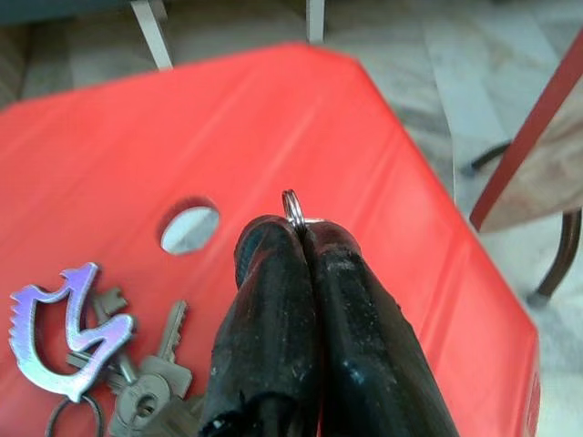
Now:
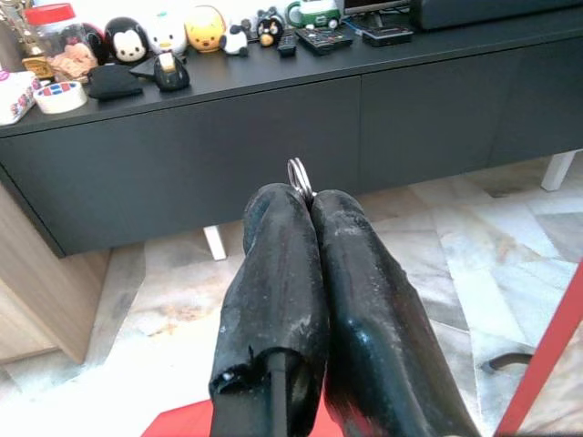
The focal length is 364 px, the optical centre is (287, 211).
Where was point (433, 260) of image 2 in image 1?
[417, 69]
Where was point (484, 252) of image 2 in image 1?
[476, 60]
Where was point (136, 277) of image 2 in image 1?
[61, 91]
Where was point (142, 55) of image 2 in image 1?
out of view
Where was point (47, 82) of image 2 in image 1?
out of view
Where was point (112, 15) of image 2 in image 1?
out of view
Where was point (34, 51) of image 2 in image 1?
out of view
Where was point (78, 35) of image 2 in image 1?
out of view
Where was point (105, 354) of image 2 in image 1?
hidden
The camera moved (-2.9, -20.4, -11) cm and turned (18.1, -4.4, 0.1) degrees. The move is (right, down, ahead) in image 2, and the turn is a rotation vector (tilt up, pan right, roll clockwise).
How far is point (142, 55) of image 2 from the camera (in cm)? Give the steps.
In image 1: out of view, so can't triangulate
Estimated depth: about 93.9 cm
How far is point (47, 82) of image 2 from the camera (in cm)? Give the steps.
In image 1: out of view, so can't triangulate
Estimated depth: about 85.6 cm
